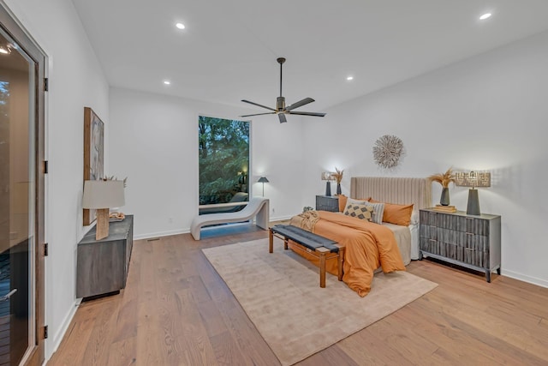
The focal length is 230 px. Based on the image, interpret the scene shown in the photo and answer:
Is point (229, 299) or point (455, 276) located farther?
point (455, 276)

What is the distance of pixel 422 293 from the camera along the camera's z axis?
8.98ft

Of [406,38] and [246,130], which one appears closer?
[406,38]

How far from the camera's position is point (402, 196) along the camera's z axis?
14.4 feet

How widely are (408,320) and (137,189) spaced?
5.15 m

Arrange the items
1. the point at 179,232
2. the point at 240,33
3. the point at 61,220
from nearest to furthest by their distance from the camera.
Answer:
the point at 61,220 < the point at 240,33 < the point at 179,232

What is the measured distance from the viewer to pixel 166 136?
522 cm

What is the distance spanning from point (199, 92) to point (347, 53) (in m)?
3.12

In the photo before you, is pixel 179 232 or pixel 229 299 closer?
pixel 229 299

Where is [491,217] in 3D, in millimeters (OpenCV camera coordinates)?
(2994, 471, 3172)

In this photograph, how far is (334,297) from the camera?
2660 mm

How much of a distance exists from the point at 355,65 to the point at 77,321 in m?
4.85

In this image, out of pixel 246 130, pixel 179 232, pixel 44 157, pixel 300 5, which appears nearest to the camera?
pixel 44 157

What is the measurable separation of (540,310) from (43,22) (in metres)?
5.19

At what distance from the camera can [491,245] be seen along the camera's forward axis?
305 cm

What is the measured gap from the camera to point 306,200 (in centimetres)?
712

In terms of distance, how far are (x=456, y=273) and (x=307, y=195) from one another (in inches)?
165

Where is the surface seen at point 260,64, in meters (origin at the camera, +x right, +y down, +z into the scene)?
(-0.21, -1.91, 3.73)

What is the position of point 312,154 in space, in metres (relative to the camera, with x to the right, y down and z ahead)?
(1.15, -0.83, 6.82)

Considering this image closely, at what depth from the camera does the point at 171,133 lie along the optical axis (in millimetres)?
5273

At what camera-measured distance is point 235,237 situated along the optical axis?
16.6 feet

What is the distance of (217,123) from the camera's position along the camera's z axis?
5.93 m

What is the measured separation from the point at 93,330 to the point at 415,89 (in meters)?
5.67
